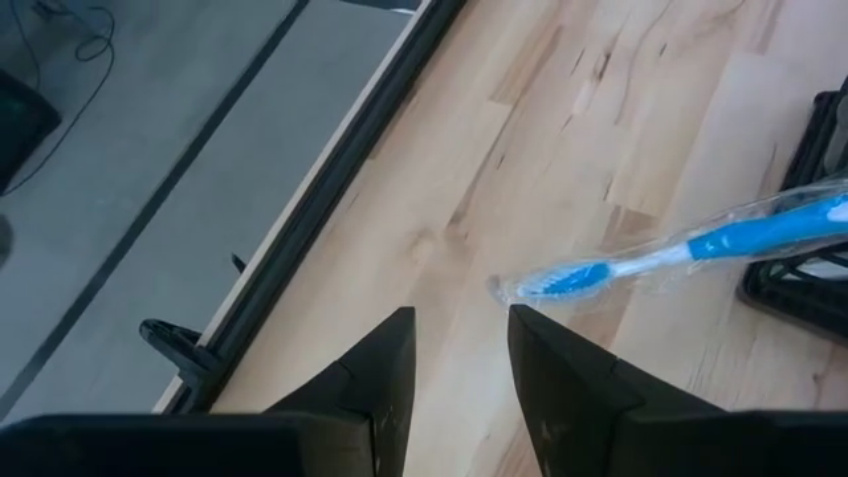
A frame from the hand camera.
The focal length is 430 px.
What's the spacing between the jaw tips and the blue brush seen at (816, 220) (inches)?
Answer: That's about 5.4 in.
